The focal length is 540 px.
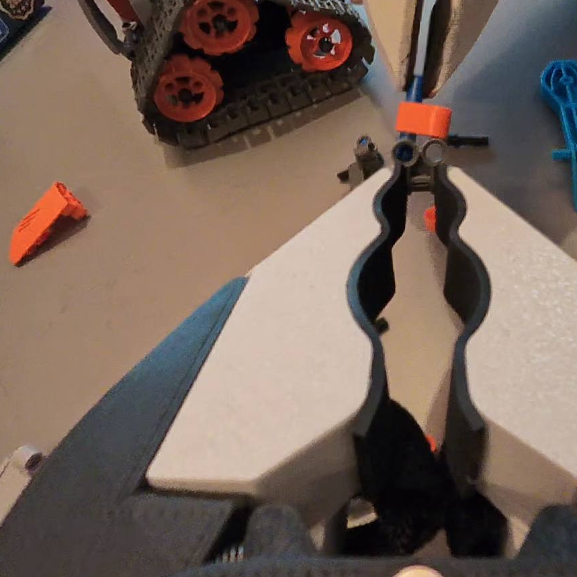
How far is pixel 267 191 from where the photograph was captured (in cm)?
28.1

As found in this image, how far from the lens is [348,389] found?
77 mm

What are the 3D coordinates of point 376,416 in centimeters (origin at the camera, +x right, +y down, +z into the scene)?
(1.2, 1.7, 7.4)

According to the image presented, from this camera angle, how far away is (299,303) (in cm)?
9.2

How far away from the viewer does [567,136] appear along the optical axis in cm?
22.1

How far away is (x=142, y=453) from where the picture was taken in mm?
75

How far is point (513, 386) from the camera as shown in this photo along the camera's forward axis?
0.071 m

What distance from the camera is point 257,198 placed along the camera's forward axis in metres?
0.280

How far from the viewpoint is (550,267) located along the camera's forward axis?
89mm

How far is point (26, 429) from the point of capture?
0.251 meters

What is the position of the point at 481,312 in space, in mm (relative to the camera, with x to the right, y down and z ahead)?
(31, 4, 83)

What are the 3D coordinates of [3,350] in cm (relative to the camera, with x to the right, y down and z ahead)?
(-11.7, 2.4, 27.8)
